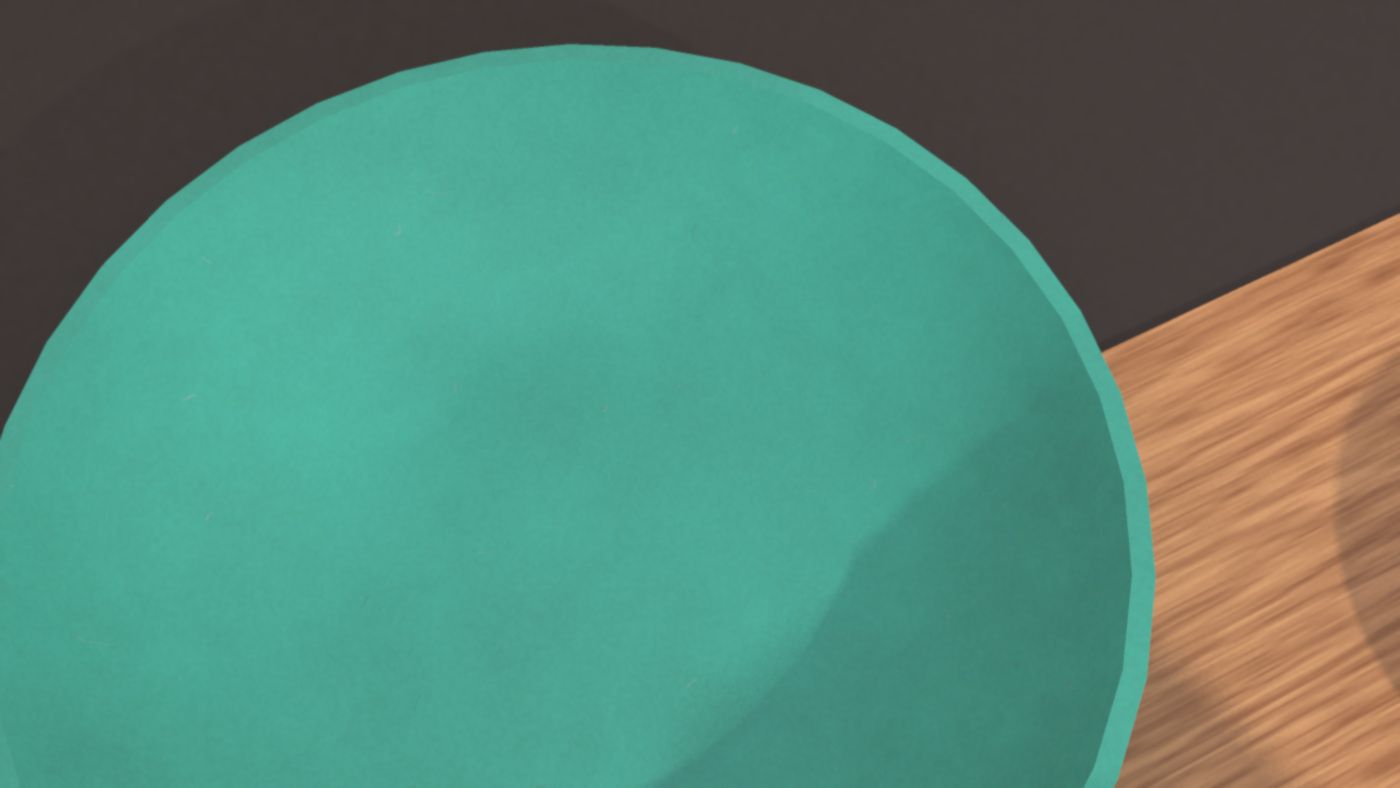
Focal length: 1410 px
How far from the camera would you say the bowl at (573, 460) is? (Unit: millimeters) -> 217
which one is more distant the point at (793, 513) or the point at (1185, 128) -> point at (1185, 128)
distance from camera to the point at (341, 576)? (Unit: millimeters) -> 209
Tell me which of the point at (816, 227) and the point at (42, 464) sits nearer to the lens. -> point at (42, 464)
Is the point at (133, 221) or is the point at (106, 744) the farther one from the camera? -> point at (133, 221)
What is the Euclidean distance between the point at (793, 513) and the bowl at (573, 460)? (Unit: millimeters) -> 35
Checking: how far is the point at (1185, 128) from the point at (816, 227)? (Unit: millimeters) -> 79
